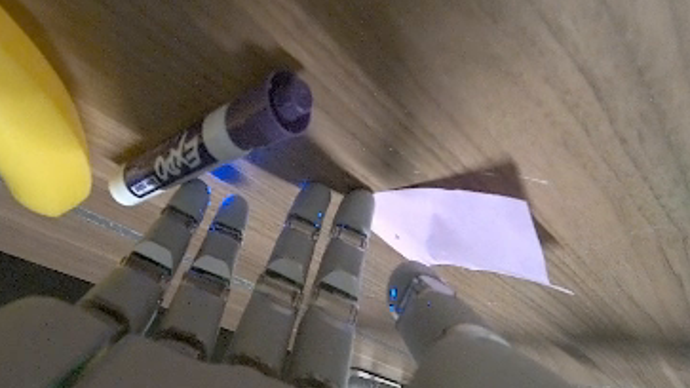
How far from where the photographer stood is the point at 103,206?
25.2cm

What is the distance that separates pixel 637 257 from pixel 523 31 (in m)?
0.143

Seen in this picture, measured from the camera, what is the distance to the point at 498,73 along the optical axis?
0.416ft

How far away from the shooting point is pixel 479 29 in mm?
116

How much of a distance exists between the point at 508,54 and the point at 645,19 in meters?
0.026

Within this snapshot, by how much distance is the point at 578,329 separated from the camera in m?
0.318

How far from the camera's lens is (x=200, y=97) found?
150 mm

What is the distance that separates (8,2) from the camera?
12.3cm

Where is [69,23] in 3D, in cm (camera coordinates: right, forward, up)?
(-8.6, 12.8, 4.9)

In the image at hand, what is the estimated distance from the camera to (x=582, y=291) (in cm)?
25.6

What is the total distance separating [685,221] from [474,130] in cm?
9.4

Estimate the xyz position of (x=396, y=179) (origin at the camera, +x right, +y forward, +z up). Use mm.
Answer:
(19, 178, 4)

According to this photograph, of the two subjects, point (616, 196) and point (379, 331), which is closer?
point (616, 196)

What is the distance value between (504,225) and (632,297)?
4.30 inches

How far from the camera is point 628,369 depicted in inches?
15.24

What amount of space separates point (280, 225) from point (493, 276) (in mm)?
126

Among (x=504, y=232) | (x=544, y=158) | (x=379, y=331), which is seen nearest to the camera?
(x=544, y=158)

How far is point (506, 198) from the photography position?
0.178 metres

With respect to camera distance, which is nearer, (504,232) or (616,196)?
(616,196)

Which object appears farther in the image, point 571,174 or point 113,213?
point 113,213

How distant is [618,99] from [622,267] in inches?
4.71

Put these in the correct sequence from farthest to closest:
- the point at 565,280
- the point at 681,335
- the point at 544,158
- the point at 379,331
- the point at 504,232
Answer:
the point at 379,331
the point at 681,335
the point at 565,280
the point at 504,232
the point at 544,158

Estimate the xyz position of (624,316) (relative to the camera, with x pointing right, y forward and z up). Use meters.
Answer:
(0.165, 0.278, -0.071)
